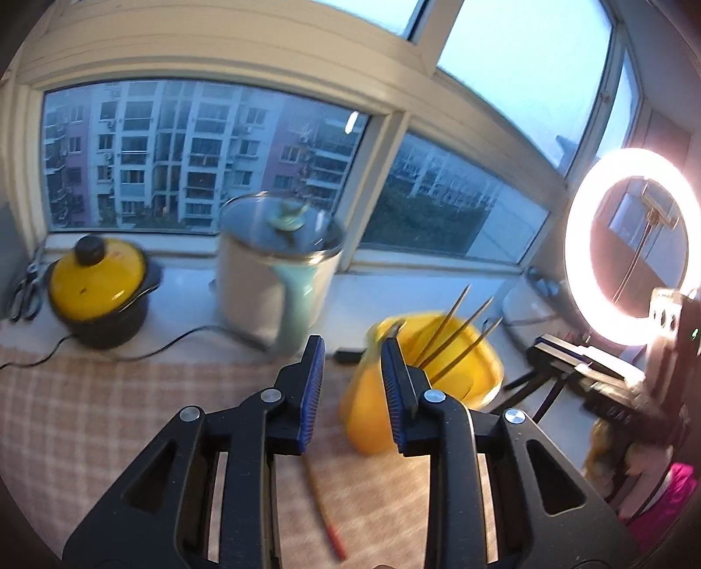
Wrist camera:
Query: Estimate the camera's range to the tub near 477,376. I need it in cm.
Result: 26.8 cm.
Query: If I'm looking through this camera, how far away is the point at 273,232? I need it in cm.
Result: 30.4 cm.
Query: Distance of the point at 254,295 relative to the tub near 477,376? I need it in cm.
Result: 27.0 cm.
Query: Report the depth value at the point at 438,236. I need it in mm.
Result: 702 mm.
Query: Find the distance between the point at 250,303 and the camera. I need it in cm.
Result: 30.3 cm.
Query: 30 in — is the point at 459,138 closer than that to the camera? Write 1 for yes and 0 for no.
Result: 1
